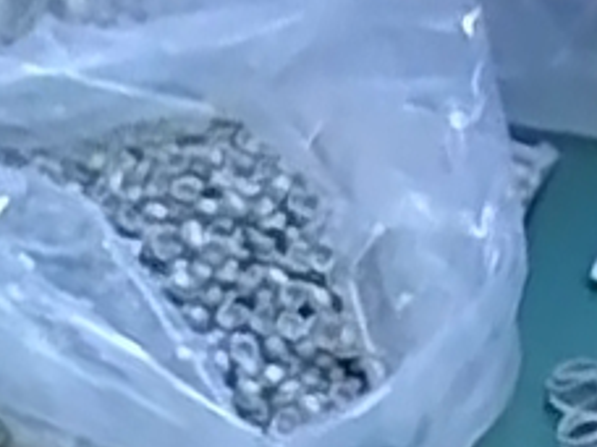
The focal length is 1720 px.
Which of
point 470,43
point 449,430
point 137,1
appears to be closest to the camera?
point 449,430

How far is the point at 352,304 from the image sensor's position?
507mm

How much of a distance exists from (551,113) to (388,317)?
5.69 inches

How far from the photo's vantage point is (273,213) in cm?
52.4

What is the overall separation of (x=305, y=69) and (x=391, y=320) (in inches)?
4.16

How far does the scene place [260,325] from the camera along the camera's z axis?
50.6 centimetres

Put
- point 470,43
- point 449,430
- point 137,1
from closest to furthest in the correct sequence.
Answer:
point 449,430 < point 470,43 < point 137,1

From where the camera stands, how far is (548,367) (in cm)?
52.6

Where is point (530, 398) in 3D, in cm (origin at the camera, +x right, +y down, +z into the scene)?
(7.0, 5.3, 52.0)

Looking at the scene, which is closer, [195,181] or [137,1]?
[195,181]

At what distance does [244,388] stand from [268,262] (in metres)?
0.04

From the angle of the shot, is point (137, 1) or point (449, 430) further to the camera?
point (137, 1)

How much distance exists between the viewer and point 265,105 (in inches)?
22.22

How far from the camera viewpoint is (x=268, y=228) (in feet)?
1.70

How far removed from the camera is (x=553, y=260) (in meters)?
0.57

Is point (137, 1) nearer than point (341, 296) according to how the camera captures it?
No

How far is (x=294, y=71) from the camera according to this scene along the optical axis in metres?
0.56

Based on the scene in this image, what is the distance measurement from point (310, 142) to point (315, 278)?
64 millimetres

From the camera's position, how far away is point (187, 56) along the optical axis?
559 millimetres

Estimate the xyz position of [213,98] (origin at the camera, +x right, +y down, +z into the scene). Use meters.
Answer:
(-0.027, -0.041, 0.566)

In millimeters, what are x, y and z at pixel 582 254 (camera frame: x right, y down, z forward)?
(95, 10, 569)
